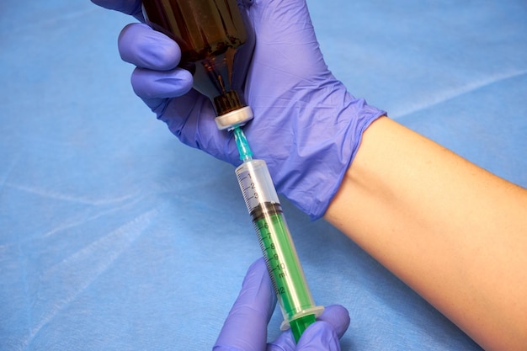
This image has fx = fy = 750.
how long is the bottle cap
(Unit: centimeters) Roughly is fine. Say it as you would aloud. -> Two centimetres.
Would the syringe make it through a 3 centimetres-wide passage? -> Yes.
